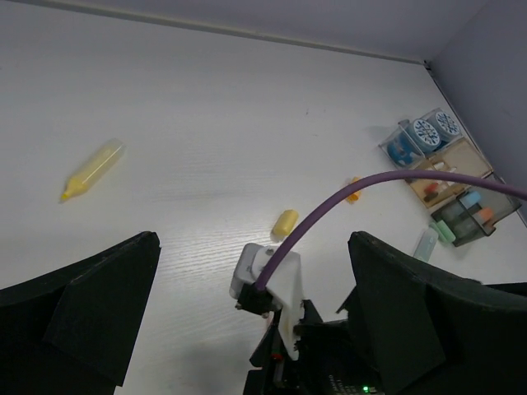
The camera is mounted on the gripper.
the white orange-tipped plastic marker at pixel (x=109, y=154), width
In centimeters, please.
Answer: I'd estimate 2.5 centimeters.
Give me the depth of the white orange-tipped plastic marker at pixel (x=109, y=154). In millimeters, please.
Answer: 403 millimeters or so.
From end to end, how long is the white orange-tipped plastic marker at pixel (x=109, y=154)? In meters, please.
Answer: 0.105 meters.
